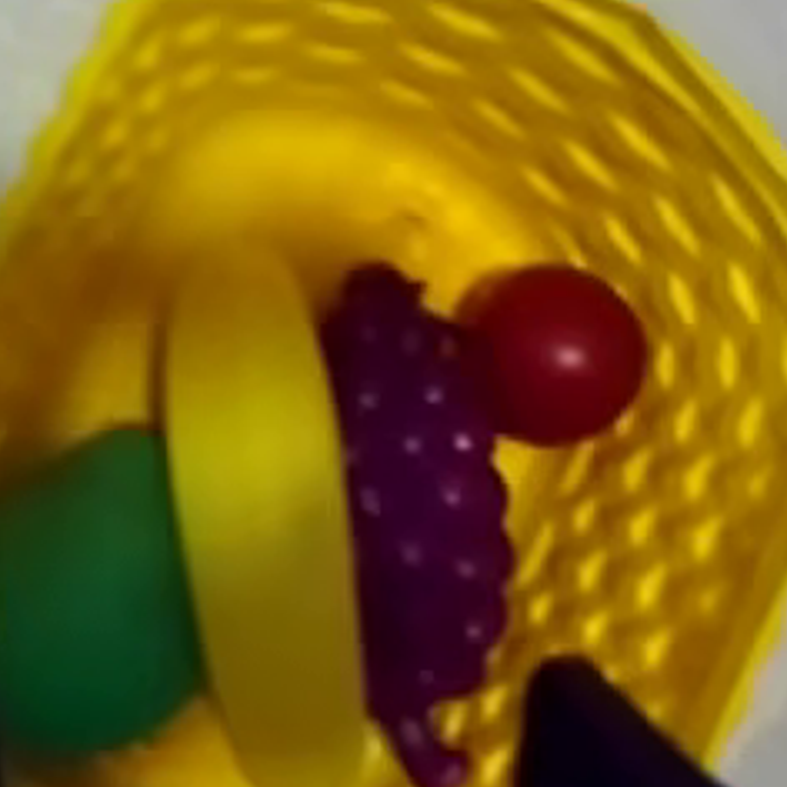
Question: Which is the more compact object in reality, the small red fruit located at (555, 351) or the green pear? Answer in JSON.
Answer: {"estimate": "small red fruit"}

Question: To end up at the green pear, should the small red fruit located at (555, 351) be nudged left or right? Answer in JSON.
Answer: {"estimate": "left"}

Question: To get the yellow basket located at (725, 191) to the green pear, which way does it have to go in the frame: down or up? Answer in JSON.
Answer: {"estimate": "down"}

